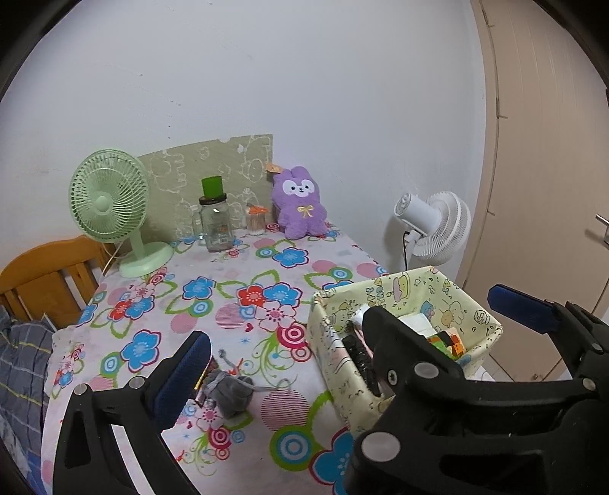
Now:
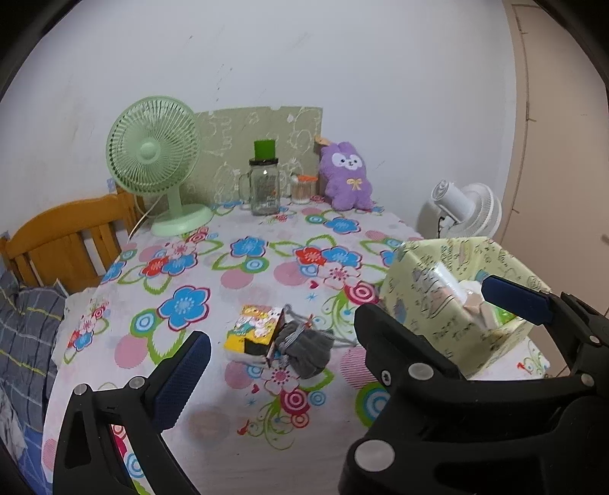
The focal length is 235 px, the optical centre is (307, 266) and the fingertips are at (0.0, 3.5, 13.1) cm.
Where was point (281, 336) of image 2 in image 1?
[205, 383]
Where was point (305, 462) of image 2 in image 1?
[225, 488]
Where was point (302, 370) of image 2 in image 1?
[224, 412]
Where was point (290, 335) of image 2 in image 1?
[211, 383]
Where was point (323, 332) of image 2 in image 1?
[241, 380]
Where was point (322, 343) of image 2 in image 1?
[237, 391]
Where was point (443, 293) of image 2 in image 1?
[340, 353]
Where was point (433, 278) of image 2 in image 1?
[333, 336]
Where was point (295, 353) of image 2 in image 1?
[216, 398]
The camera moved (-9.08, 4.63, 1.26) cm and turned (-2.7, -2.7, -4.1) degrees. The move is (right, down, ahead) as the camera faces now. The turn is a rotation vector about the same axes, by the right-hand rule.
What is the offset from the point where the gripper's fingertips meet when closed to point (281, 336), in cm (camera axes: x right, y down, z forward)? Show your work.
Match in image 1: (205, 383)
Lens distortion: too large to triangulate
Estimated depth ≈ 22.8 cm
Right of the camera ≈ -2.6 cm
Down from the camera ≈ 7.1 cm
Offset = (right, down, depth) - fingertips = (-2.6, 7.1, 22.8) - (0.0, 3.5, 13.1) = (-2.6, 3.6, 9.7) cm
Would the fingertips close on that exact spot? no
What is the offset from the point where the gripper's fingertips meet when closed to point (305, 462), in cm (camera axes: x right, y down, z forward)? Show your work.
Match in image 1: (225, 488)
Lens distortion: too large to triangulate
Estimated depth ≈ 14.7 cm
Right of the camera ≈ -0.1 cm
Down from the camera ≈ 16.6 cm
Offset = (right, down, depth) - fingertips = (-0.1, 16.6, 14.7) - (0.0, 3.5, 13.1) = (-0.1, 13.1, 1.6) cm
Would the fingertips close on that exact spot? no
